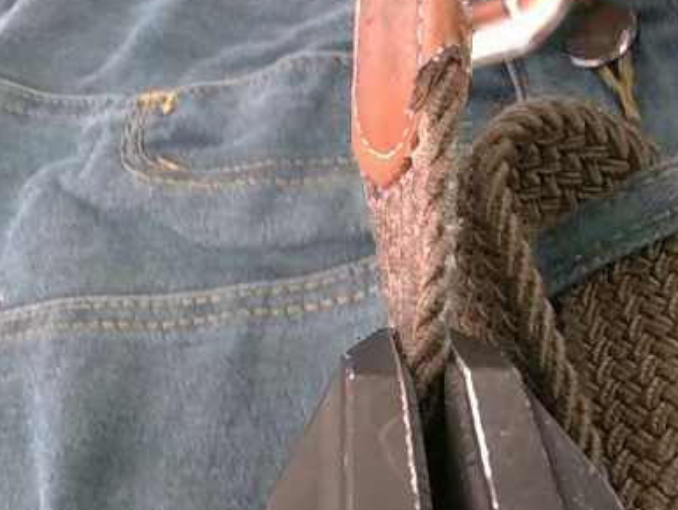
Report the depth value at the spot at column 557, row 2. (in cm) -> Relative to the camera, the spot at column 557, row 2 sits at a depth of 16.5 centimetres.
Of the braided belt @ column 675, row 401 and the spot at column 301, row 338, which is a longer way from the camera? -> Depth comparison of the braided belt @ column 675, row 401 and the spot at column 301, row 338: the farther is the spot at column 301, row 338.
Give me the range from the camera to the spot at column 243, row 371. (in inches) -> The distance between the lens and the spot at column 243, row 371 is 6.4 inches.
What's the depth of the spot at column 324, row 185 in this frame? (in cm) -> The spot at column 324, row 185 has a depth from the camera of 17.9 centimetres.
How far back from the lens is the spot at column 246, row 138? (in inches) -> The camera is separated from the spot at column 246, row 138 by 7.7 inches.
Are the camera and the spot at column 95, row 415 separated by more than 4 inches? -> yep
